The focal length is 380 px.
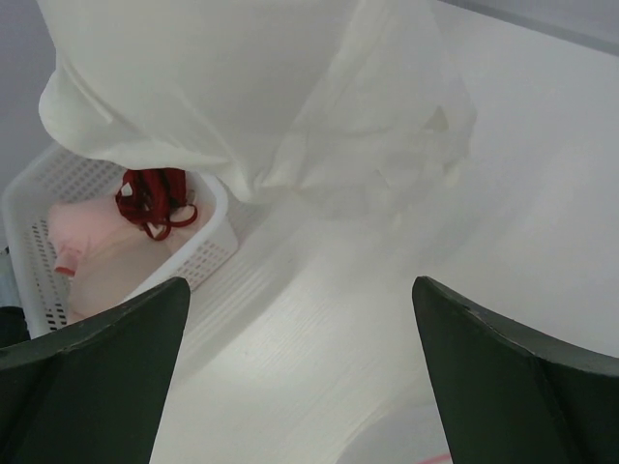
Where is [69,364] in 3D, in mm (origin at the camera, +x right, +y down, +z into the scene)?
(-47, 26, 74)

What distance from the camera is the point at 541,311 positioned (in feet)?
1.115

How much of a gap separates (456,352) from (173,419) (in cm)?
40.5

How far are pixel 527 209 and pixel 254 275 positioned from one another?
0.310 m

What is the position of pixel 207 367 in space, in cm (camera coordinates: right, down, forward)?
(-11.7, 15.2, 43.3)

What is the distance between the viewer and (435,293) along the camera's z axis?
12.8cm

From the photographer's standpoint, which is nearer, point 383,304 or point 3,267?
point 383,304

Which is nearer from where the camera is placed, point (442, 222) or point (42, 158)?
point (442, 222)

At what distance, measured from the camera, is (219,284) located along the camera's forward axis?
47.7 centimetres

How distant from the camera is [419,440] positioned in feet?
1.082

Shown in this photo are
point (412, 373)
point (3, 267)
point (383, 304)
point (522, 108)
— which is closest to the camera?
point (412, 373)

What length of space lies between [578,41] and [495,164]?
0.196m

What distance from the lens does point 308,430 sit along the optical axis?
1.201 feet

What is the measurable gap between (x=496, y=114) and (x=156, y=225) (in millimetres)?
463

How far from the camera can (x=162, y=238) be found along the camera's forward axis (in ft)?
1.674

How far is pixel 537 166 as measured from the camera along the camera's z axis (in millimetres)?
399

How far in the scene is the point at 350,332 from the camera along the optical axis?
1.291ft

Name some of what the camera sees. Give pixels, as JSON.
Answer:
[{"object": "hanging bra", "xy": [242, 87]}]
